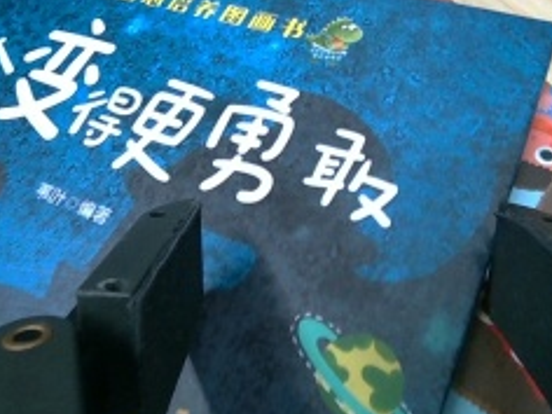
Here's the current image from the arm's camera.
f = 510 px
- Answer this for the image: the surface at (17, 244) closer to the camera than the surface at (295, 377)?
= Nope.
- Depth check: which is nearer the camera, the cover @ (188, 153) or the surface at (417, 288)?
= surface at (417, 288)
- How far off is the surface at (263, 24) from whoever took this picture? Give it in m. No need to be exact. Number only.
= 0.14
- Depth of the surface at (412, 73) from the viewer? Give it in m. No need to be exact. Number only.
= 0.12
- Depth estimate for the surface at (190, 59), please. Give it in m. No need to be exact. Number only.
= 0.13
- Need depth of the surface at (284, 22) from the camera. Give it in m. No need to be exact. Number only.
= 0.13
